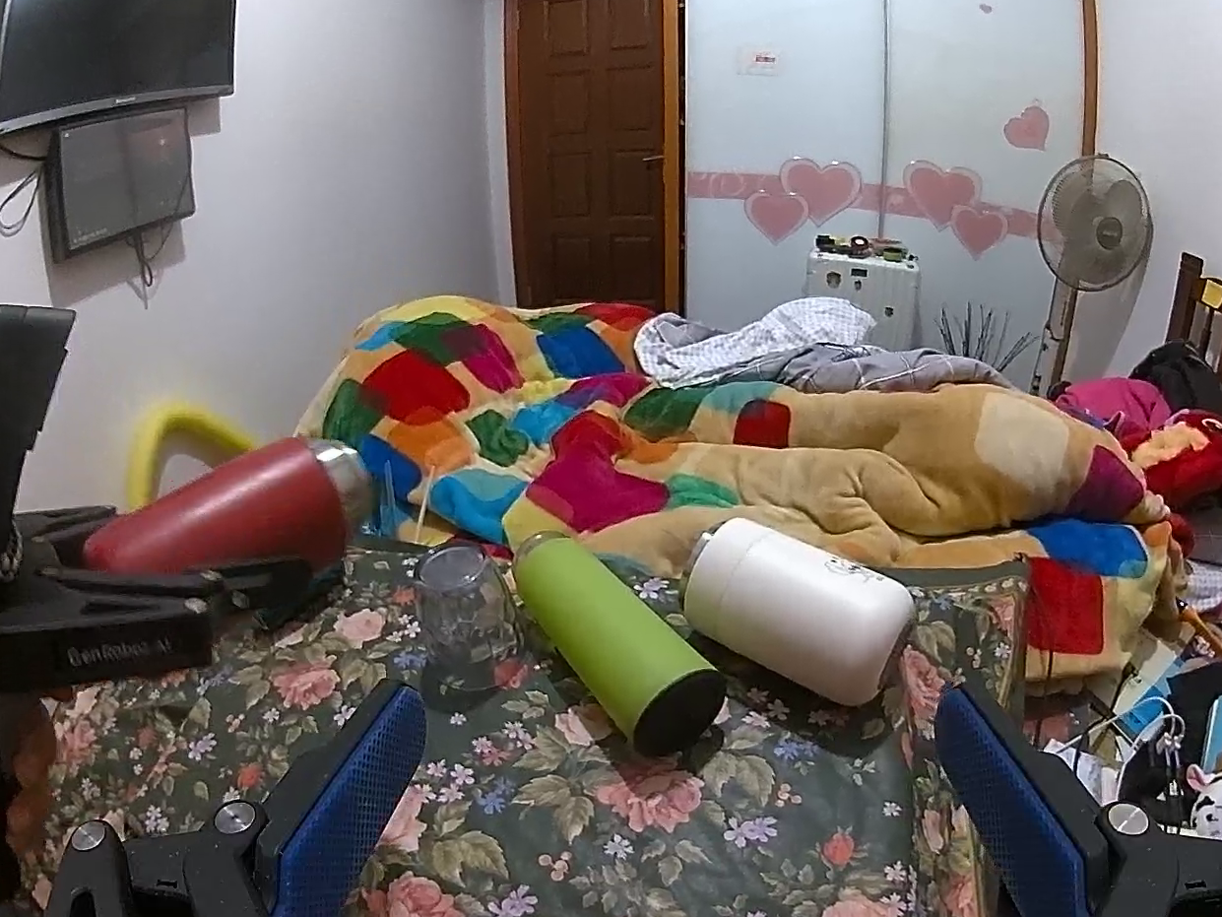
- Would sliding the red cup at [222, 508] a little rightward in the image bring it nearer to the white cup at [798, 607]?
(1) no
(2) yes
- (2)
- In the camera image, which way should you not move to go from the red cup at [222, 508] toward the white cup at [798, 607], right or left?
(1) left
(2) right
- (1)
